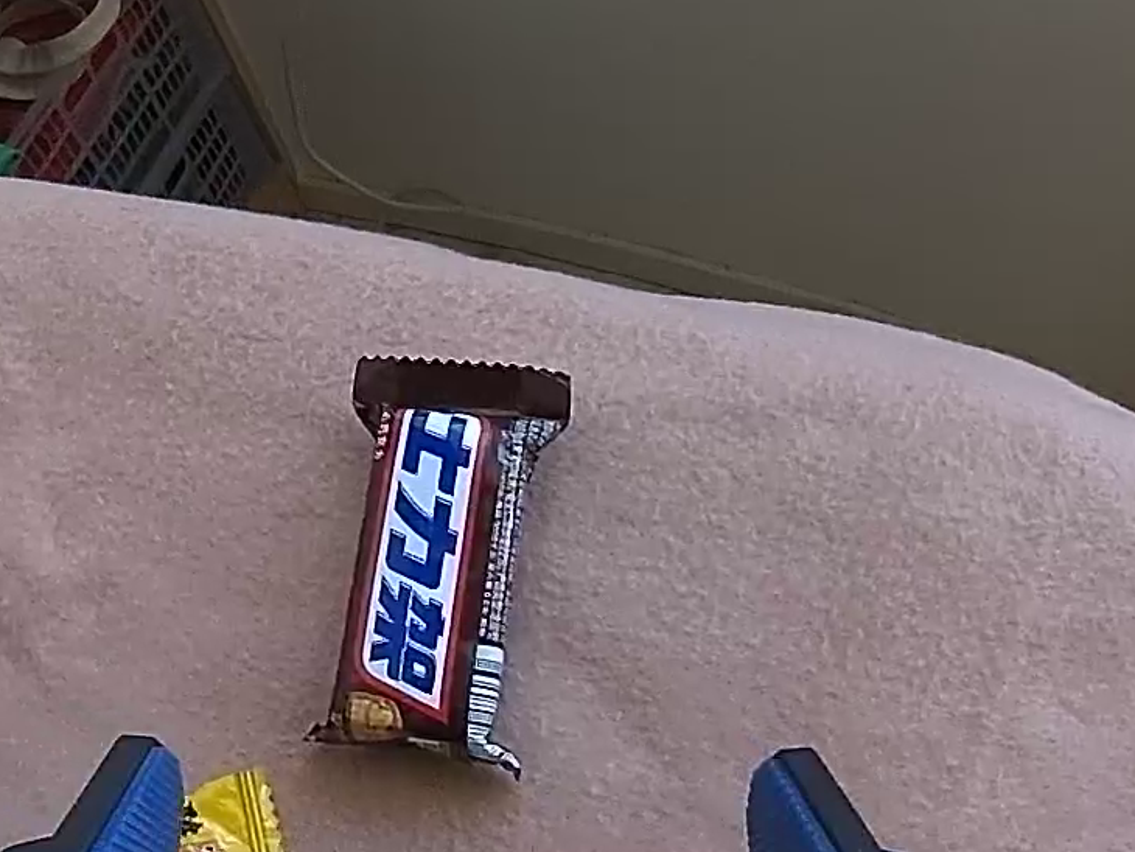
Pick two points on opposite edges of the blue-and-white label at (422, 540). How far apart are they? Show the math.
Physical span: about 5.2 cm
Opposite edges: (398, 694), (443, 413)
Apparent span = sqrt((443 - 398)^2 + (694 - 413)^2) = 285 px
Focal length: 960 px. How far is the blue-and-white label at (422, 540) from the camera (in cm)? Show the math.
Depth = focal length * physical span / apparent span = 960 * 5.2 / 285 = 17.5 cm
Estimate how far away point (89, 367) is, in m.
0.215
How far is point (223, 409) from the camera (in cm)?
20.4
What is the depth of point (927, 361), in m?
0.184
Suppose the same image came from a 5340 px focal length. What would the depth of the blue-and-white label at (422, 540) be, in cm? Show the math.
Depth = focal length * physical span / apparent span = 5340 * 5.2 / 285 = 97.4 cm
